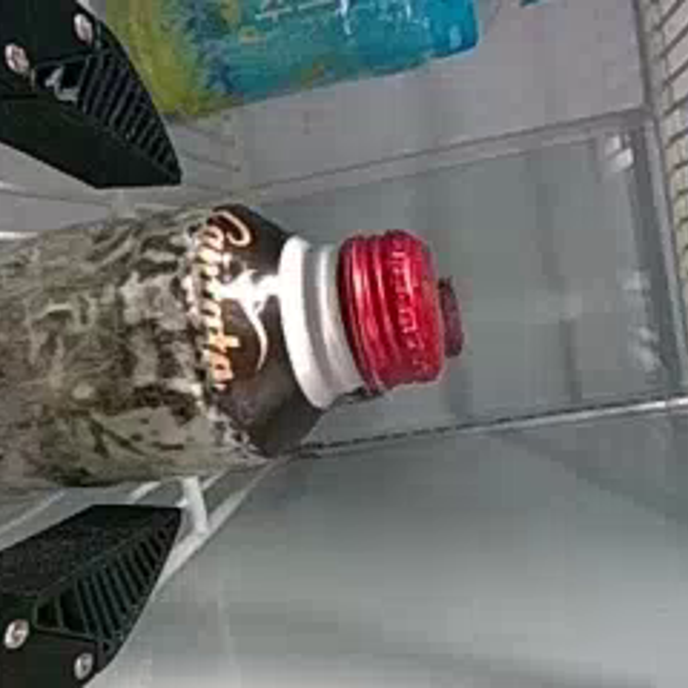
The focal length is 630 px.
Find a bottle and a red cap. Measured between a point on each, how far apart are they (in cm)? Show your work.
Bottle: at (124, 351), depth ≈ 13.1 cm
Red cap: at (399, 305), depth ≈ 14.3 cm
Difference in the image plane ≈ 5.9 cm
Depth difference = 14.3 - 13.1 = 1.2 cm
Straight-line distance = sqrt(difference in the image plane^2 + depth difference^2) = sqrt(5.9^2 + 1.2^2) = 6.0 cm
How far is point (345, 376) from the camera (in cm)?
14.7
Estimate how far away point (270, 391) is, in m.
0.138
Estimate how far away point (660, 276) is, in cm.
42.4
